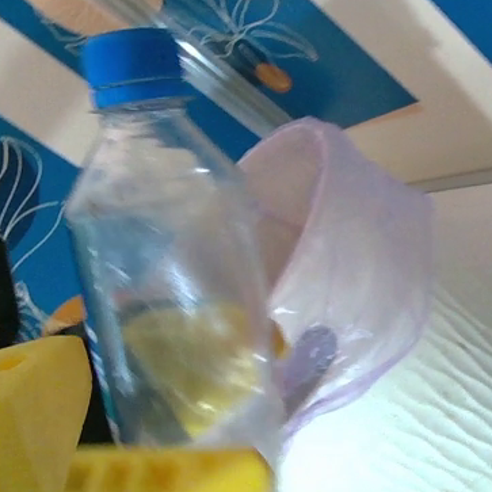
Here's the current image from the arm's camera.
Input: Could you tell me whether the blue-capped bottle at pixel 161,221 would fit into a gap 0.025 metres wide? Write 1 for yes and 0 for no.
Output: 0
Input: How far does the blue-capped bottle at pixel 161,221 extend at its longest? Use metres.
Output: 0.123 metres.
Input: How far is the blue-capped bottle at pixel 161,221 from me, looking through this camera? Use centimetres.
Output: 15.1 centimetres.
